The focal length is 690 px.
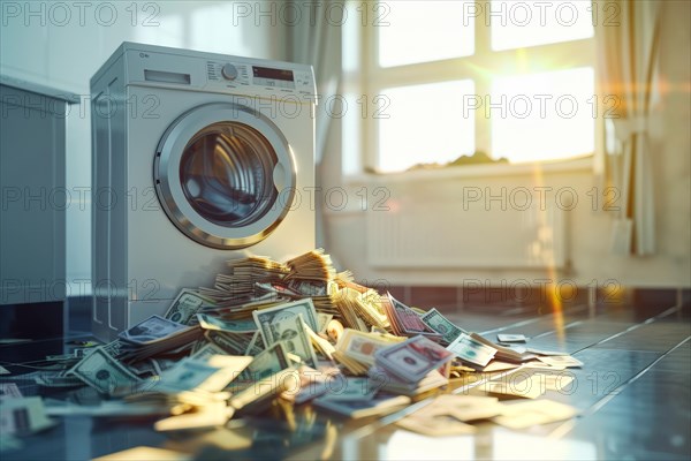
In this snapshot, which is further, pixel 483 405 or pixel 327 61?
pixel 327 61

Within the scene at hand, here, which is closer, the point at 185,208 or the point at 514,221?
the point at 185,208

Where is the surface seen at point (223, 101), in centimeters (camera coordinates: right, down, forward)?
(-42, -44, 238)

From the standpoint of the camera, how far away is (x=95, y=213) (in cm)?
256

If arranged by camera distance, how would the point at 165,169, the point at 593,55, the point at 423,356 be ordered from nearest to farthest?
the point at 423,356, the point at 165,169, the point at 593,55

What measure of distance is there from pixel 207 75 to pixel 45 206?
731 mm

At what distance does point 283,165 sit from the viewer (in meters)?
2.48

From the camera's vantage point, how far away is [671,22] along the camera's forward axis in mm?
3633

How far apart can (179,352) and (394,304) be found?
69 centimetres

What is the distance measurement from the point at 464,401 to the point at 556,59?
3.12 metres

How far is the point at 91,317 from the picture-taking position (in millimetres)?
2752

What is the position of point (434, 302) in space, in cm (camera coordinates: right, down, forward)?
(55, 44, 423)

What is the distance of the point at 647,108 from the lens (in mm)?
3633

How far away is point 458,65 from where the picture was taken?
4.33m

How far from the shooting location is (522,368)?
186 cm

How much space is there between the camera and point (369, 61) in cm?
470

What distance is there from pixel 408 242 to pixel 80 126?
2086 mm

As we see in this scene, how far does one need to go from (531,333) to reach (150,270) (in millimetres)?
1425

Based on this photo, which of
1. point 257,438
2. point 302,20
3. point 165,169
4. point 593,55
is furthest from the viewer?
point 302,20

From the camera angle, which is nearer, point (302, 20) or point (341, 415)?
point (341, 415)

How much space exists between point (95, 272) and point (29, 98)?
66 cm

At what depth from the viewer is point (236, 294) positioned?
7.20 feet

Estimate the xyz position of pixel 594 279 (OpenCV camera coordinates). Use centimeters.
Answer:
(139, 27, 382)
